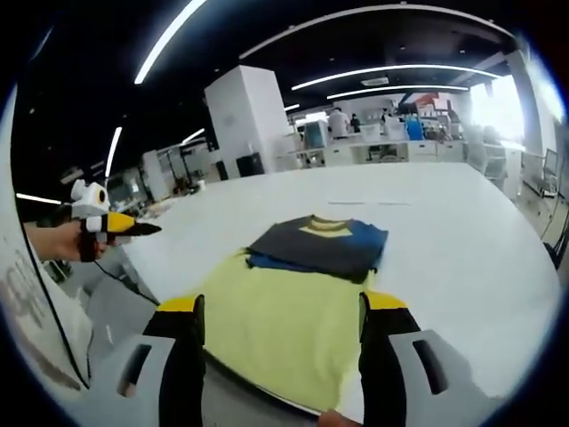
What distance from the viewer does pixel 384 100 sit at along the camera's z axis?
6233mm

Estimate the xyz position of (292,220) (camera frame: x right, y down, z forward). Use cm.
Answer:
(3.5, 1.8, 57.9)

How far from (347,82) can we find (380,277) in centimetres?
697.1

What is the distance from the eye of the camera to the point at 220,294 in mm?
349

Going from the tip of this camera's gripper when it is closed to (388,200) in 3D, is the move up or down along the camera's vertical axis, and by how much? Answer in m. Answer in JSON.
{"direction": "up", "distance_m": 0.101}

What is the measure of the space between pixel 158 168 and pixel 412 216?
29.435 ft

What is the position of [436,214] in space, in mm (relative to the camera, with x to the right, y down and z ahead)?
(431, 1, 388)

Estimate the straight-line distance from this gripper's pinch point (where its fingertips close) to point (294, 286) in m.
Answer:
0.218

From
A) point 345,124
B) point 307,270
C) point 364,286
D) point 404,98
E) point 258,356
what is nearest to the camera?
point 258,356

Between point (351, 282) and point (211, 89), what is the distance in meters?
4.014

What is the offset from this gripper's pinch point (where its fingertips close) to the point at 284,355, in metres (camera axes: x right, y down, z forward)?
(-0.007, 0.137, 0.077)

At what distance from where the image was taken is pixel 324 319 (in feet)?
0.803

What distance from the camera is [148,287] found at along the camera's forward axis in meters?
0.413

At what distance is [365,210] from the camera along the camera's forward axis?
1.752ft

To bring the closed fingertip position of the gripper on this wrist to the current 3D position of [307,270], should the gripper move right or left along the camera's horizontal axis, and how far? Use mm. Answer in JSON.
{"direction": "right", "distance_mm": 41}

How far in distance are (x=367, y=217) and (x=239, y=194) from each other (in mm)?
801

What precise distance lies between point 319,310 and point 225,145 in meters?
3.648

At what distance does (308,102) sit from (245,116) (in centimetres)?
490.9

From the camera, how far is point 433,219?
37.6cm

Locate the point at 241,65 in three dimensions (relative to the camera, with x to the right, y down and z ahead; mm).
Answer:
(-696, -2644, 2522)

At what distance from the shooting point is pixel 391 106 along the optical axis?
6197mm

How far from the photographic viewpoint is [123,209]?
4195 millimetres

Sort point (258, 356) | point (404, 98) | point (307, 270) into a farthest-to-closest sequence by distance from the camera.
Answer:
point (404, 98)
point (307, 270)
point (258, 356)

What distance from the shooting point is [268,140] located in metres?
3.106

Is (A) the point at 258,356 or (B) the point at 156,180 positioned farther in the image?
(B) the point at 156,180

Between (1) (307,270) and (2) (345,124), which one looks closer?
(1) (307,270)

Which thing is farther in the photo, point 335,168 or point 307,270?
point 335,168
